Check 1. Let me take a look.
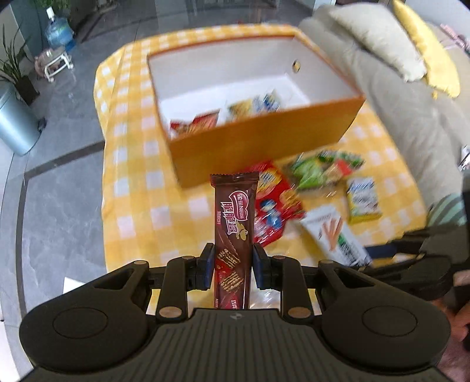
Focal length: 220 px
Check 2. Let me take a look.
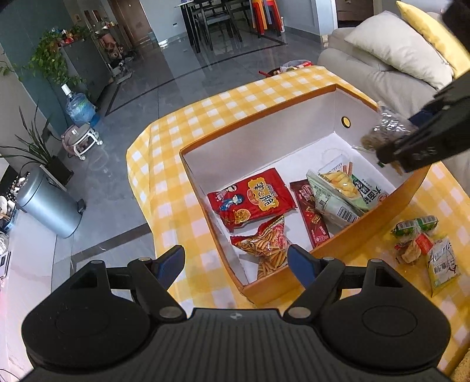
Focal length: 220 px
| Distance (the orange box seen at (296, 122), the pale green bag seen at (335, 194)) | 16.0 cm |
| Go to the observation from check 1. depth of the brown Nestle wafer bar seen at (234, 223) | 14.3 cm |
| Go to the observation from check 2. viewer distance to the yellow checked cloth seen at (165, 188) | 42.9 cm |
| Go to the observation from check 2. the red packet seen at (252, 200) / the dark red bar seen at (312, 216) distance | 9.3 cm |
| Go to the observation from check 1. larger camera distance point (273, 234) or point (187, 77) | Point (187, 77) |
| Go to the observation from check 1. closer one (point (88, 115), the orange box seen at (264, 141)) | The orange box seen at (264, 141) |
